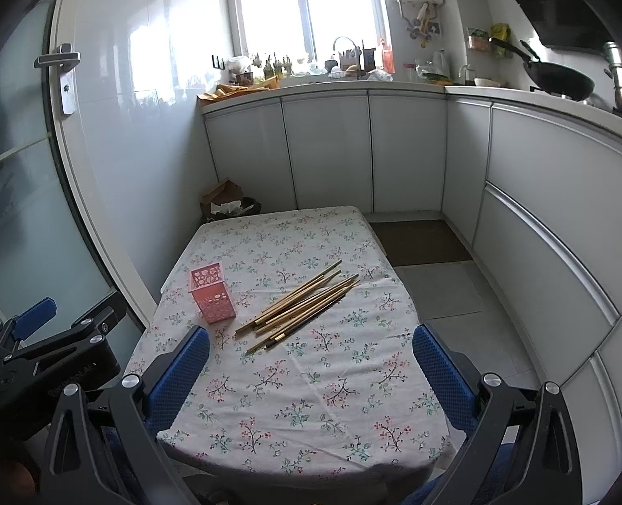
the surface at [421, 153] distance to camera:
1093 mm
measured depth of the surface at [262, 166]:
1180 mm
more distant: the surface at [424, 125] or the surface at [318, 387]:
the surface at [424, 125]
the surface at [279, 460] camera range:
255 mm
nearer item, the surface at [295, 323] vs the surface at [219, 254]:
the surface at [295, 323]
